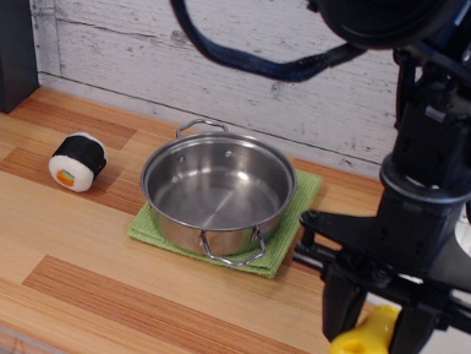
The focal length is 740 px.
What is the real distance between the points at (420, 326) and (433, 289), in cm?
1.9
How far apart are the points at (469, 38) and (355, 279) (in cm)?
14.2
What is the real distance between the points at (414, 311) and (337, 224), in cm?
5.5
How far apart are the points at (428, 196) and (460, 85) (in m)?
0.05
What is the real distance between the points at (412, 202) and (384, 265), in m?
0.04
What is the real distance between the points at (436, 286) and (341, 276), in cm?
4.3
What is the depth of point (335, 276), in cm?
36.6
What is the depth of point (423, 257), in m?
0.34
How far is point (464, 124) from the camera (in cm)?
28.8
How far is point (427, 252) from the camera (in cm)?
33.2
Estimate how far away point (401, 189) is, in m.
0.31
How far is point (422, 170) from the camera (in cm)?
31.2
